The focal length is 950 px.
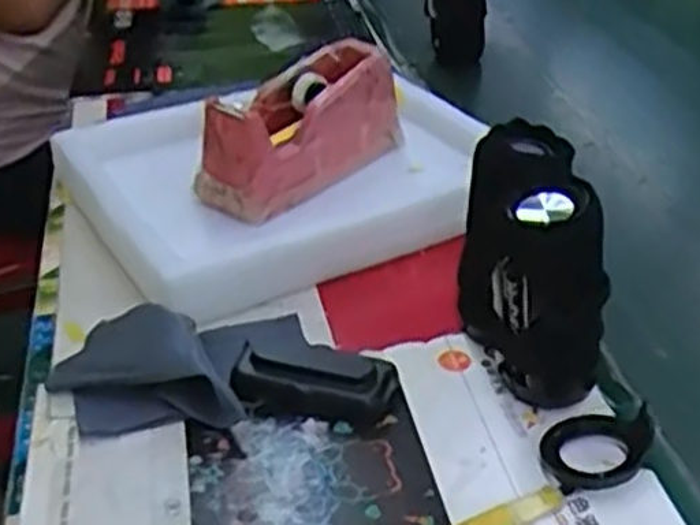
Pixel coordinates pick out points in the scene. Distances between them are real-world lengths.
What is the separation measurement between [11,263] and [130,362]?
1.025 m

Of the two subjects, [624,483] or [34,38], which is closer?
[624,483]

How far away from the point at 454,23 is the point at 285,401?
683mm

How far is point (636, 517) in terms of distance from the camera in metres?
0.539

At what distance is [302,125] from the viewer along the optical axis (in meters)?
0.803

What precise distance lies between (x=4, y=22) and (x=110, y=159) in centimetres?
43.8

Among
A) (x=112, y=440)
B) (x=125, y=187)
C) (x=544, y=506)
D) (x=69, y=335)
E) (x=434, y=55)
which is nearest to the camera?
(x=544, y=506)

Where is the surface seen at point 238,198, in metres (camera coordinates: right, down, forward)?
(-0.092, -0.052, 0.786)

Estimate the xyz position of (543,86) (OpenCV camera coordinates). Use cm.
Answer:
(26.1, -23.7, 128.8)

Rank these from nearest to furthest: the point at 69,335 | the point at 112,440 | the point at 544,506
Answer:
1. the point at 544,506
2. the point at 112,440
3. the point at 69,335

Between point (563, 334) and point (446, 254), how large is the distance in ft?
0.675

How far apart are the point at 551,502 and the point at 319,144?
1.276 ft

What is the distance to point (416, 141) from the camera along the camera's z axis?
908 mm

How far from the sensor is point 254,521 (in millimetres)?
546

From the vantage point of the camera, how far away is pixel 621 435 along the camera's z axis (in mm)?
587

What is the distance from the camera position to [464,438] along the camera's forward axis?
0.602m

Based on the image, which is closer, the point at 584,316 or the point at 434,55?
the point at 584,316

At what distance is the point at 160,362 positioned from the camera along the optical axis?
0.625m

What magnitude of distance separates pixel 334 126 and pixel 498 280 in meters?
0.302

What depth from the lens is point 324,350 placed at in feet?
2.147

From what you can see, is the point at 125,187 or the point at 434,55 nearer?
the point at 125,187

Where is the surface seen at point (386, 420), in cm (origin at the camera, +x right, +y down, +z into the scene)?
(2.3, 10.2, 61.7)

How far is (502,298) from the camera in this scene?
58.4cm
